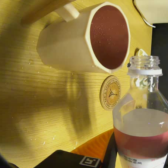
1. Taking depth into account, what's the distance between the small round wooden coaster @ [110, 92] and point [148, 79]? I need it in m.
0.183 m
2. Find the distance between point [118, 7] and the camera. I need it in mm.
109 mm
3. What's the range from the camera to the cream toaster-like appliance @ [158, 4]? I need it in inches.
10.4 in
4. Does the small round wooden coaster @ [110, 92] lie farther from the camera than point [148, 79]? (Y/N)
Y
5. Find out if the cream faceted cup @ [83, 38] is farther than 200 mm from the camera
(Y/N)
N
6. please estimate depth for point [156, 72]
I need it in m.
0.083 m
